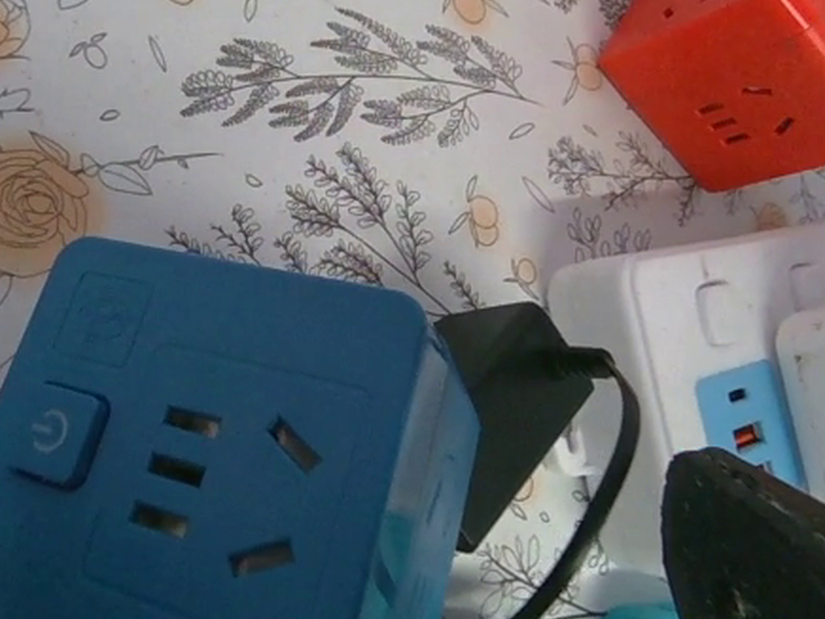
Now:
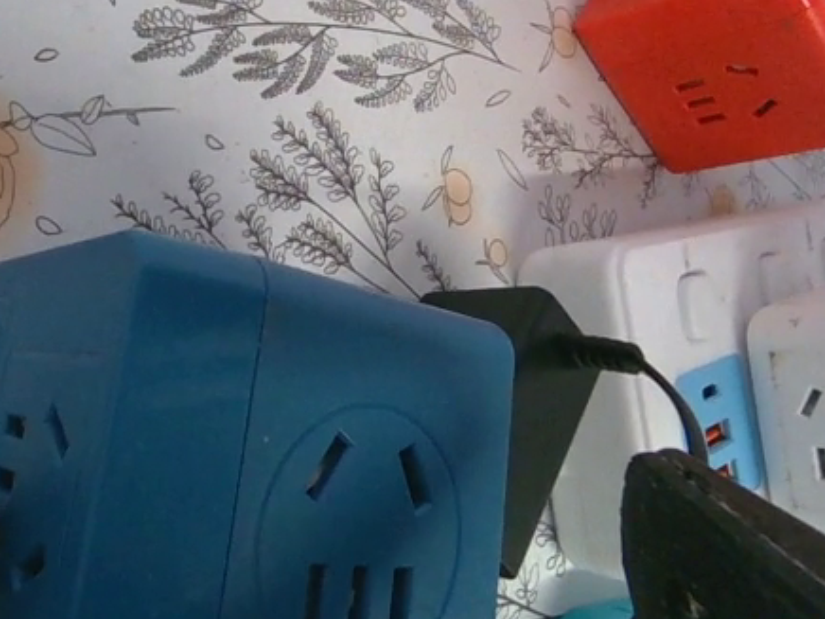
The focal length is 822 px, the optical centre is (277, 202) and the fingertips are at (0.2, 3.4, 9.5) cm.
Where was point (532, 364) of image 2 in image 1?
[518, 373]
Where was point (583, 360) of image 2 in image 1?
[564, 369]
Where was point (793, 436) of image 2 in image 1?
out of view
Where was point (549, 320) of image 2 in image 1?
[537, 333]
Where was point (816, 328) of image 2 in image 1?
out of view
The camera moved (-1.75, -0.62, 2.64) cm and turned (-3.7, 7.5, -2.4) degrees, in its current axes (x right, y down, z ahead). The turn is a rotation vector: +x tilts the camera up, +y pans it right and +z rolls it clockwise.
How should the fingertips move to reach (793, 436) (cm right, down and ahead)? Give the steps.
Match in image 1: out of view, so can't triangulate
Estimated depth ≈ 19.5 cm
Right of the camera ≈ 12.4 cm
Down from the camera ≈ 5.6 cm
Offset = (right, down, depth) - fingertips = (12.4, 5.6, 19.5) - (0.2, 3.4, 9.5) = (12.2, 2.2, 10.0) cm
Is that point where the fingertips would close? no
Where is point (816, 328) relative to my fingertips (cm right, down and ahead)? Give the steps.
Match in image 1: out of view, so can't triangulate
Estimated depth ≈ 19.0 cm
Right of the camera ≈ 12.6 cm
Down from the camera ≈ 3.0 cm
Offset = (right, down, depth) - fingertips = (12.6, 3.0, 19.0) - (0.2, 3.4, 9.5) = (12.4, -0.4, 9.5) cm
Is that point where the fingertips would close? no
